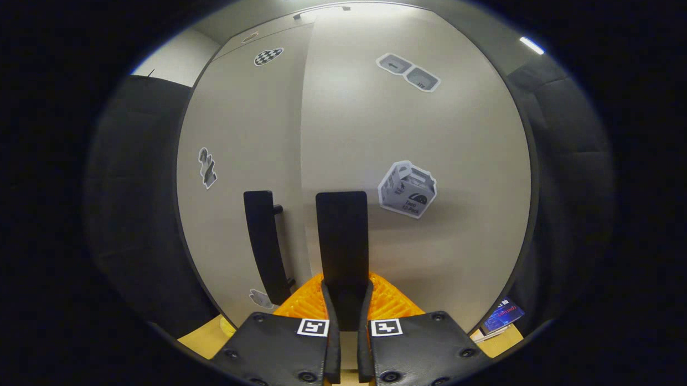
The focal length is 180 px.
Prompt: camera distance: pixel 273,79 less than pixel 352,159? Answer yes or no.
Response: No.

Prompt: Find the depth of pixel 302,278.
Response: Roughly 6in.

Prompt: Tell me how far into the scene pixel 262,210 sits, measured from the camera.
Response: Roughly 5in.

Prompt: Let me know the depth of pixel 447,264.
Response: Roughly 5in.

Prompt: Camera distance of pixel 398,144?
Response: Roughly 5in.

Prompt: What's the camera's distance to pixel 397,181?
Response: Roughly 5in.

